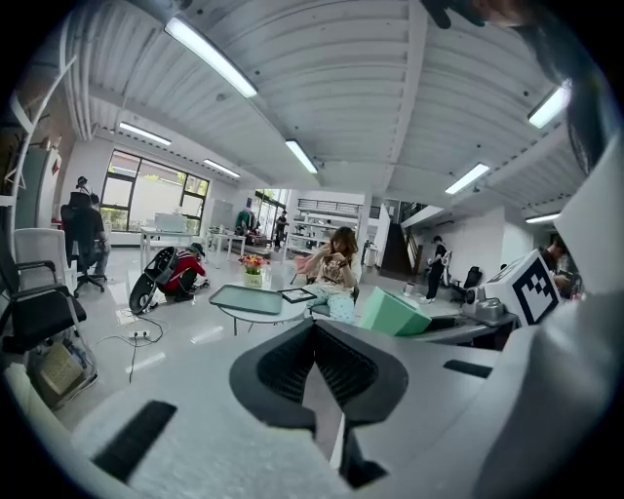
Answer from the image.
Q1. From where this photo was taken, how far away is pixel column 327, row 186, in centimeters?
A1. 442.9

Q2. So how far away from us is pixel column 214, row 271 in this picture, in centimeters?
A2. 270.0

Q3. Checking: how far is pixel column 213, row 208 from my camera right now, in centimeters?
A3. 437.4

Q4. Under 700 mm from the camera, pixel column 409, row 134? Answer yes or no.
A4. No

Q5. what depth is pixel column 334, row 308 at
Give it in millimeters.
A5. 1082

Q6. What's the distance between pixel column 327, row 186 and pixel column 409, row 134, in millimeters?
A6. 2940

